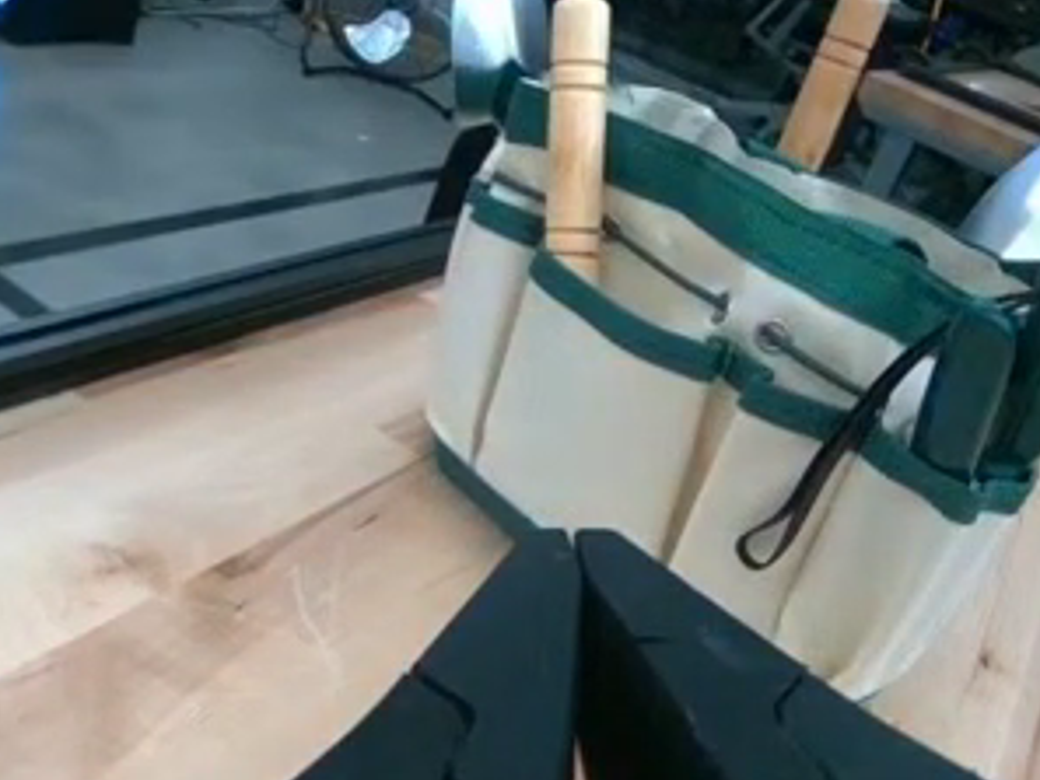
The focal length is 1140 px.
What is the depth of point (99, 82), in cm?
353.6
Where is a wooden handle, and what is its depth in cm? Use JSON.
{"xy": [579, 15], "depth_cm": 34.7}
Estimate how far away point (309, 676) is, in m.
0.321
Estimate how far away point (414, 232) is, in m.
0.593
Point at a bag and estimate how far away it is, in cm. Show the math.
Location: (681, 403)
Edges: (459, 224), (1022, 499)
Size in the image = √((1022 − 459)² + (499 − 224)²) = 627 px
Physical size ≈ 20.1 cm
Depth = focal length × physical size ÷ size in the image = 1140 × 20.1 ÷ 627 = 36.5 cm
